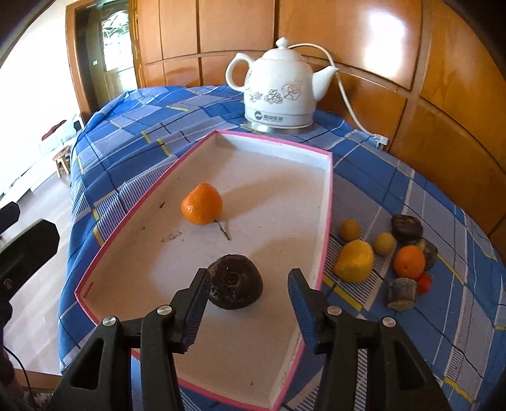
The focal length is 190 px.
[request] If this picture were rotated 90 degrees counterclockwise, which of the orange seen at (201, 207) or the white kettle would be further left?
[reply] the white kettle
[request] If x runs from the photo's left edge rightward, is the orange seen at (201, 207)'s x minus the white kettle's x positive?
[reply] no
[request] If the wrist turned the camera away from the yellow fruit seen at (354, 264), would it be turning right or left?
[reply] left
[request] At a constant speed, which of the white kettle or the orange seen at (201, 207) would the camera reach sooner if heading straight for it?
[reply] the orange
